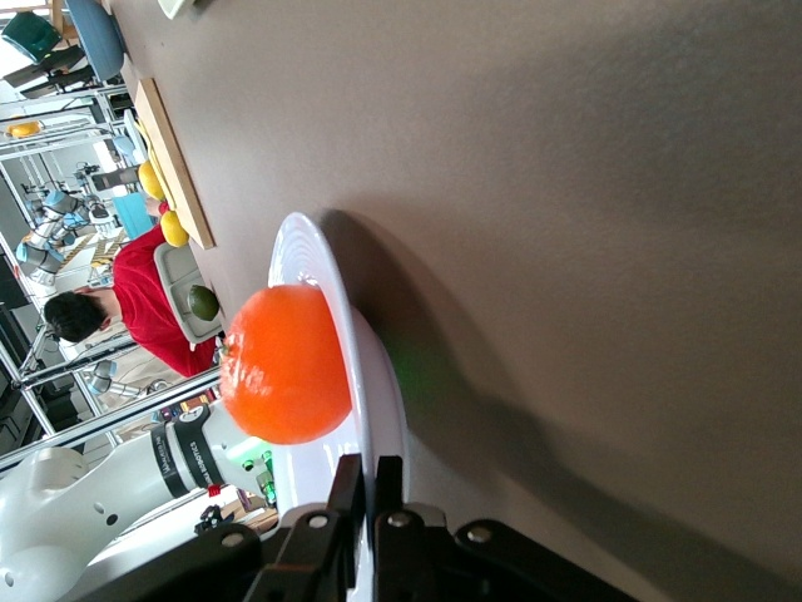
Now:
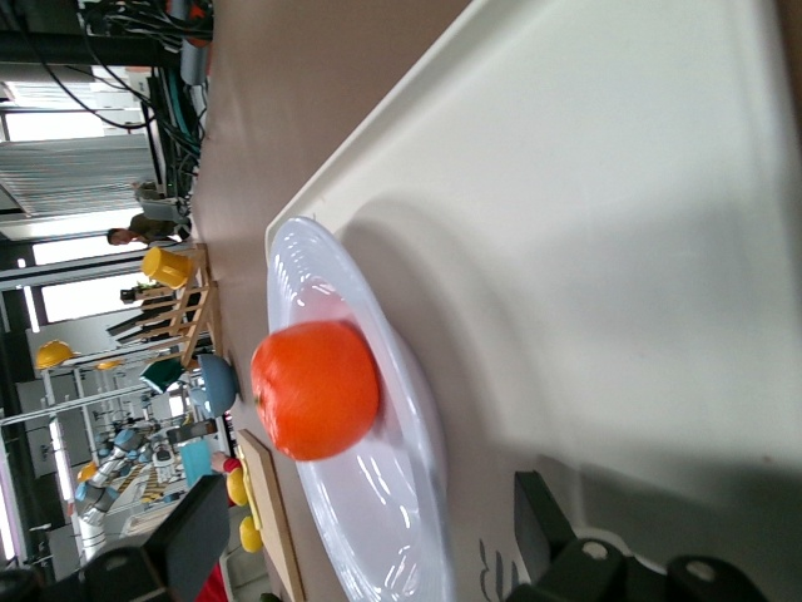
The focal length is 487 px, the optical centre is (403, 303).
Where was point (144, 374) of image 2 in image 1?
[3, 30]
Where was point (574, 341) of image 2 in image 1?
out of view
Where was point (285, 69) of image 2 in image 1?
out of view
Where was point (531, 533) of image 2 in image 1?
on the gripper
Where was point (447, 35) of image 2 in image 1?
out of view
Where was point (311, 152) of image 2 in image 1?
out of view
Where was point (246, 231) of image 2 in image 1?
out of view
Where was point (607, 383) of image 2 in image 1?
out of view
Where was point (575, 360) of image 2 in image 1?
out of view
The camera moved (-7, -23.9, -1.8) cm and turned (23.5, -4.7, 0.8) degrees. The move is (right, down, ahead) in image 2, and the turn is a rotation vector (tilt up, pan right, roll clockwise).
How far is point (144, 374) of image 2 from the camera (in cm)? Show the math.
In image 1: (3, 30)
Lens distortion: small
With the camera's turn undone = (3, 30) rotated by (-23.5, 4.7, -0.8) degrees = (105, 266)
Disparity in y = 266 − 374 = -108 px
Pixels from centre = 266 − 303 = -37 px
Depth = (focal length × move down − pixels from centre × move ahead) / disparity = (487 × (-23.9) − (-37) × (-1.8)) / (-108) = (-11639.3 − 66.6) / (-108) = -11705.9 / (-108) = 108.4 cm
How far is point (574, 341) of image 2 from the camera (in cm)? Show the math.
In image 1: out of view, so can't triangulate
Depth ≈ 13.3 cm
